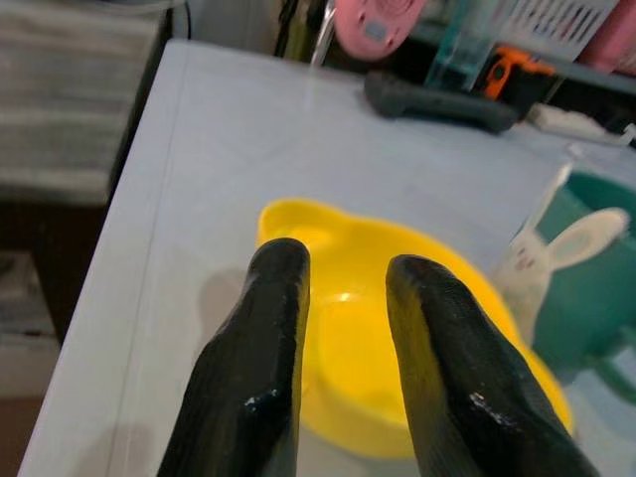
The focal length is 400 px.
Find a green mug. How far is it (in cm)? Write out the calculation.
Location: (563, 277)
Opposite edges: (564, 168), (564, 372)
Apparent size = 372 - 168 = 204 px
True size ~ 11.1 cm
Distance from the camera = focal length * true size / apparent size = 400 * 11.1 / 204 = 21.8 cm
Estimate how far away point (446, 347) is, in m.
0.064
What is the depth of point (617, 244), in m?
0.181
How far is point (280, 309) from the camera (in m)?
0.068
